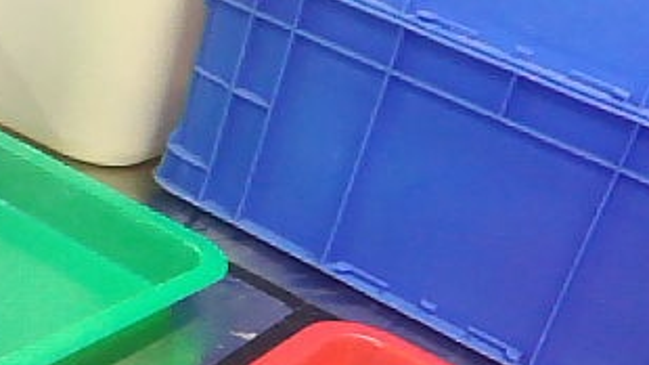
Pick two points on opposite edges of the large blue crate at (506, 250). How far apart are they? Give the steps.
Actual size ≈ 16.3 cm
Edge pixels: (470, 345), (573, 81)
Size in the image = √((573 - 470)² + (345 - 81)²) = 283 px
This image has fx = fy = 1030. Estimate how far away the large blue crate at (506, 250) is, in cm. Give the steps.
Depth = focal length × actual size / size in the image = 1030 × 16.3 / 283 = 59.3 cm
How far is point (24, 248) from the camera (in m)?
0.553
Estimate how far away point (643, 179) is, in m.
0.535
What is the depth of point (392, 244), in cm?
61.0
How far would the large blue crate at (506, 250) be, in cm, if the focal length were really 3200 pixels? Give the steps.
Depth = focal length × actual size / size in the image = 3200 × 16.3 / 283 = 184.3 cm
